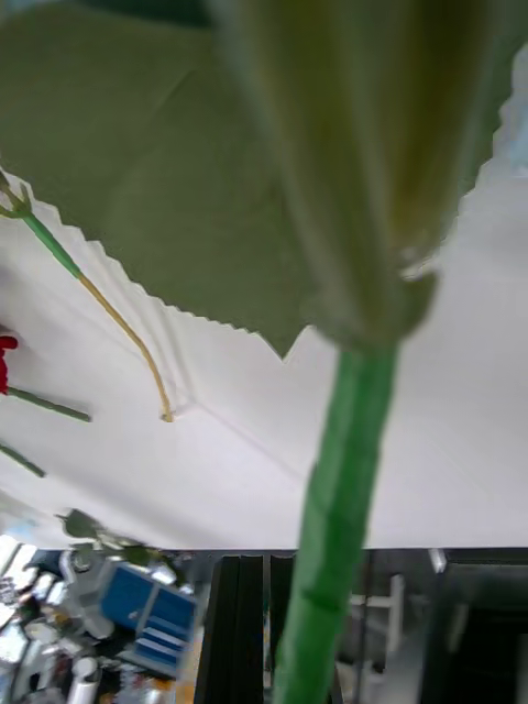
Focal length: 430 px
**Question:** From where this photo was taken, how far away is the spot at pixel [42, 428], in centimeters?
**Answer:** 36 cm

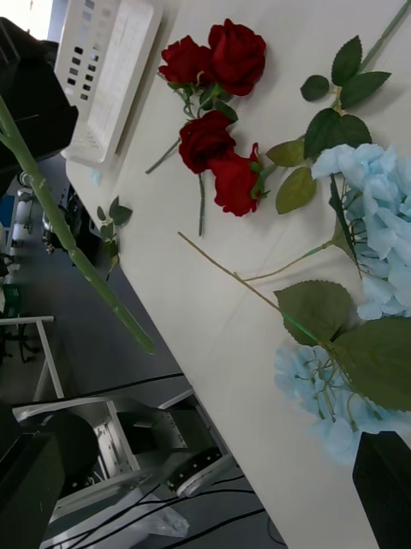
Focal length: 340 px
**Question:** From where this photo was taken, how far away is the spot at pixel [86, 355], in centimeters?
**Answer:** 280 cm

